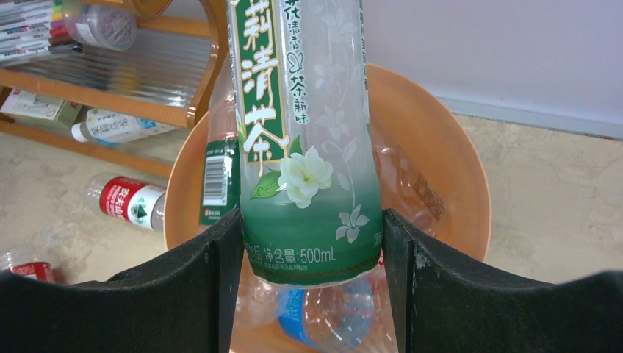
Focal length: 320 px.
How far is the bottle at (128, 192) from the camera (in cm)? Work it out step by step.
True size ≈ 5.9 cm
Endpoints: (121, 218), (132, 179)
Size in the image = √((132 - 121)² + (218 - 179)²) = 41 px
Distance = focal length × true size / size in the image = 320 × 5.9 / 41 = 46.0 cm
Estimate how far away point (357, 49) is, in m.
0.112
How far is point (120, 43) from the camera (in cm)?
39.4
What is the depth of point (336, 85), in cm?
10.8
